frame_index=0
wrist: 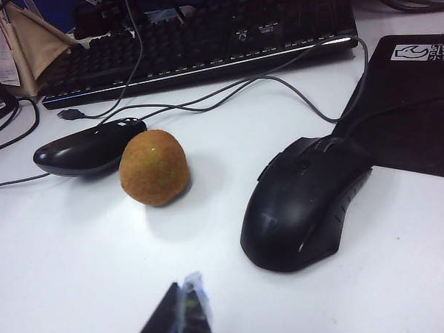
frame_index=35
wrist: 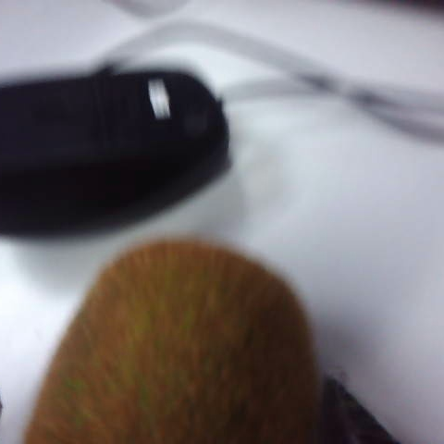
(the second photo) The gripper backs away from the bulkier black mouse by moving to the right.
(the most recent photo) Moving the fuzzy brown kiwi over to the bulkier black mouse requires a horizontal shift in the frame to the left.
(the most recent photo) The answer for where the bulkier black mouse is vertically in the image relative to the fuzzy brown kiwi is up.
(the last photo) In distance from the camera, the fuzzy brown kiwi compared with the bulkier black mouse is closer.
